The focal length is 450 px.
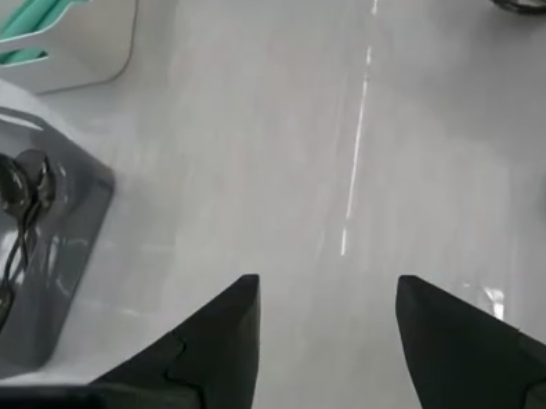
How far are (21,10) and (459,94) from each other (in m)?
0.377

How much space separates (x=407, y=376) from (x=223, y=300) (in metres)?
0.218

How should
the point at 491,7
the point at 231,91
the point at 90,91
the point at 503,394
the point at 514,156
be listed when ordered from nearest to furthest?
the point at 503,394, the point at 514,156, the point at 491,7, the point at 231,91, the point at 90,91

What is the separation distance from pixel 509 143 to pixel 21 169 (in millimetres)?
378

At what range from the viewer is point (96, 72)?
39.5 cm

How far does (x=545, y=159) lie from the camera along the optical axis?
0.890 ft

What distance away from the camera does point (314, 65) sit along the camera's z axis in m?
0.344

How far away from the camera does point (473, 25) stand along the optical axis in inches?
12.21

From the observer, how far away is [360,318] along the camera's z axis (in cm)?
28.5

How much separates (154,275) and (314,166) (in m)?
0.147

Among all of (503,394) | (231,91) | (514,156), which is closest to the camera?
(503,394)

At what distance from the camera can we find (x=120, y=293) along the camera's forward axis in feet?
1.147

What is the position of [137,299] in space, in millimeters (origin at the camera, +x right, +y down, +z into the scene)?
(-103, 72, 343)

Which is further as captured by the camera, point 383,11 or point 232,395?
point 383,11

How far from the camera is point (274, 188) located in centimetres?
32.9

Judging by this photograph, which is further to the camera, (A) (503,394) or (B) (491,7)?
(B) (491,7)

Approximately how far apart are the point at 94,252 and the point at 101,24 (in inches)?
7.28

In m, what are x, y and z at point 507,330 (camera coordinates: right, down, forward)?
(0.040, 0.021, 0.073)

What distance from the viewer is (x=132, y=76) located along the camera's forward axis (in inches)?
15.91

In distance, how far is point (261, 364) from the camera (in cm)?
29.8

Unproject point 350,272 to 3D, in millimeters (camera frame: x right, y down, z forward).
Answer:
(51, 45, 294)

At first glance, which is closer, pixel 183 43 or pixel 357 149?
pixel 357 149

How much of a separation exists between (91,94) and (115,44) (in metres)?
0.054
